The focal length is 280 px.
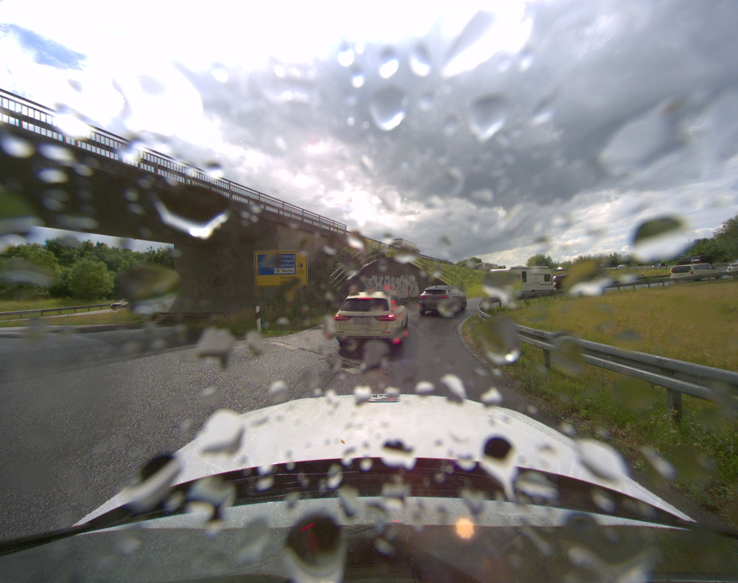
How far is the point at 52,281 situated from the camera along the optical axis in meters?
46.0

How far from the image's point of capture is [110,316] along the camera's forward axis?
23265 millimetres

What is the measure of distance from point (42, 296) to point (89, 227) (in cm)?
4365

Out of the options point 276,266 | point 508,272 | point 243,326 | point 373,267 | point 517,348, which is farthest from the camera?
point 508,272

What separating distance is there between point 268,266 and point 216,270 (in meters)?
10.2

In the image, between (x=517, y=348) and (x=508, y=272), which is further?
(x=508, y=272)

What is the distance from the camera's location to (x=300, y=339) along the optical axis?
9031 millimetres

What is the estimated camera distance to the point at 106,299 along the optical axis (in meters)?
49.4

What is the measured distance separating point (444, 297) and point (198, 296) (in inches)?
770

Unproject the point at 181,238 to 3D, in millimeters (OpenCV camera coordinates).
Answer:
(-13495, -3526, 19312)

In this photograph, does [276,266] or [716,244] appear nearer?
[276,266]

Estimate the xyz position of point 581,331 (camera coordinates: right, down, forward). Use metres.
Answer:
(6.78, 1.35, 9.02)

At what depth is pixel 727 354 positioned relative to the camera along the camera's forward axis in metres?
6.17

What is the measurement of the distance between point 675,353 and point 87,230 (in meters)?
26.1

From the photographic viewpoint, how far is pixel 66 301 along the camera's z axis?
4151 cm

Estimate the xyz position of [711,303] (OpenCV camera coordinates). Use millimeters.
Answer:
(18106, 698, 14827)

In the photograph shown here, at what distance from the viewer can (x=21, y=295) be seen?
4063 centimetres

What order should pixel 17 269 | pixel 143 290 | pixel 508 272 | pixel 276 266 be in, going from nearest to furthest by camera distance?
pixel 276 266 → pixel 508 272 → pixel 17 269 → pixel 143 290

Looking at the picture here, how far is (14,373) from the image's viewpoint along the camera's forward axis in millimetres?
5465

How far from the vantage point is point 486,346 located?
22.0ft

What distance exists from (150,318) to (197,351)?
17894mm

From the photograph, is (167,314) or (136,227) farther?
(167,314)

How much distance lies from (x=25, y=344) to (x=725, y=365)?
1868cm
